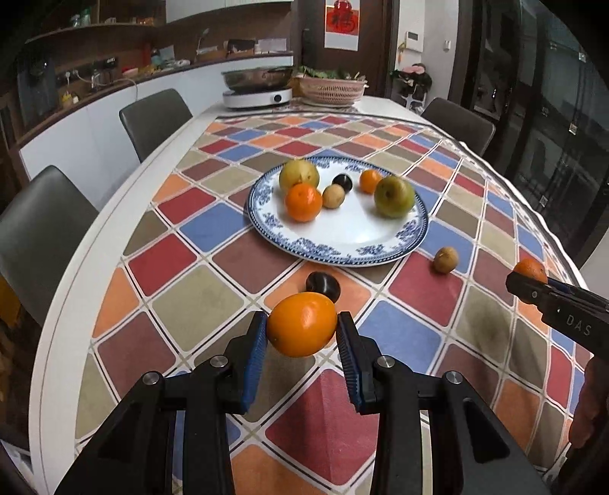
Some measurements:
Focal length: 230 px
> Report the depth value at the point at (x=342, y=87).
57.9cm or so.
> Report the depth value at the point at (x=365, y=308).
18.6cm or so.
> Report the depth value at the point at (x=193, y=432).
4.3cm or so.
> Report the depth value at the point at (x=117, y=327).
16.3cm or so.
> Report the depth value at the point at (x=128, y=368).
13.9cm or so.
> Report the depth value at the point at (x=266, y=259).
22.0cm or so.
